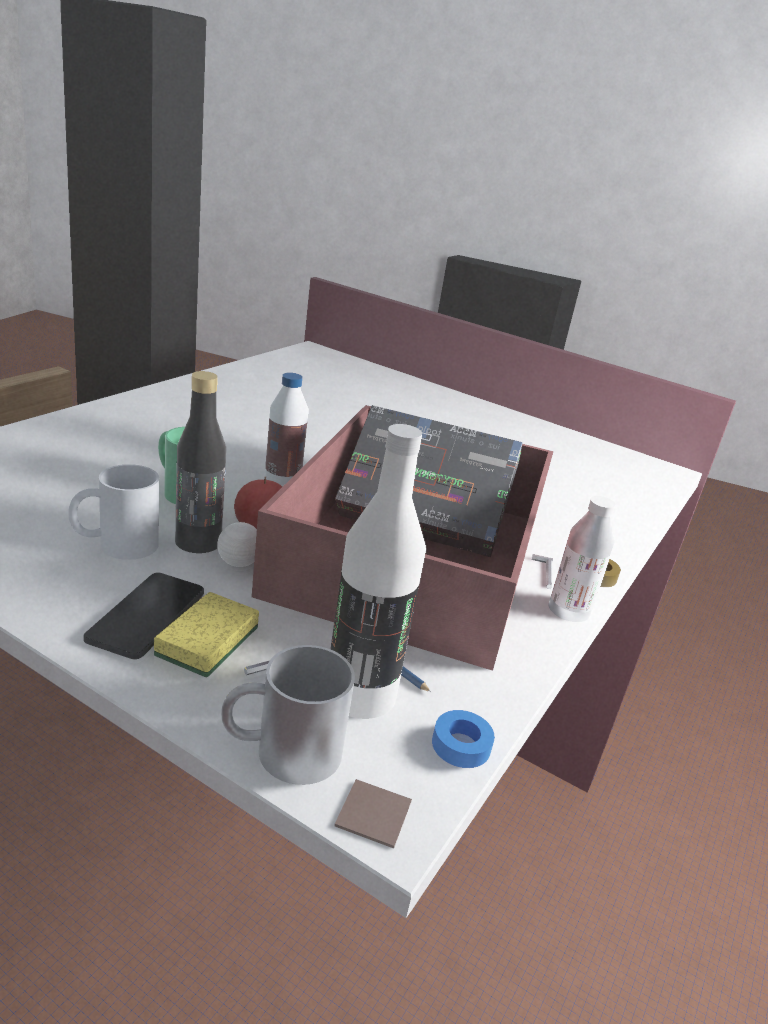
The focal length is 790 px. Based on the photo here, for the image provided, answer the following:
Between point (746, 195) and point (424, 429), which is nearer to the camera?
point (424, 429)

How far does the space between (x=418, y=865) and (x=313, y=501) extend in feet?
1.754

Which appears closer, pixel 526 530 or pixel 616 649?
pixel 526 530

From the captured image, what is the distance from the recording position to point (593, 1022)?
1.433 meters

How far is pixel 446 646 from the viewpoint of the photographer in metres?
0.899

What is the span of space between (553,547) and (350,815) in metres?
0.599

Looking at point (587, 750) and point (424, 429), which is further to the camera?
point (587, 750)

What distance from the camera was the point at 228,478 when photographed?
1213 mm

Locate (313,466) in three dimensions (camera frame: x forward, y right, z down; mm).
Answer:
(1030, -92, -60)

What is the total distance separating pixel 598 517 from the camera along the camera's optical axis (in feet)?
3.116

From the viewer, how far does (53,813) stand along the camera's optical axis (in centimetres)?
165.2

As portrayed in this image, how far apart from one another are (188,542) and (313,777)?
40.7cm

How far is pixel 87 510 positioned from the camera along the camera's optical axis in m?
1.071

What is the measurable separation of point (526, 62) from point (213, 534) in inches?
123.27

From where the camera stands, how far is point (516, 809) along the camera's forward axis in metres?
1.842

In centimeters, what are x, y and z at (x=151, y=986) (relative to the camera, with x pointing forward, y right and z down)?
(137.6, -40.7, 83.0)

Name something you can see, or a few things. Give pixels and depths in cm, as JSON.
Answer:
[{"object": "mug", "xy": [296, 725], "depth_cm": 67.8}, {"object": "tile", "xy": [373, 813], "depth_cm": 69.0}]

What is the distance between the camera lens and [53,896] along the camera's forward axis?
1.493 meters
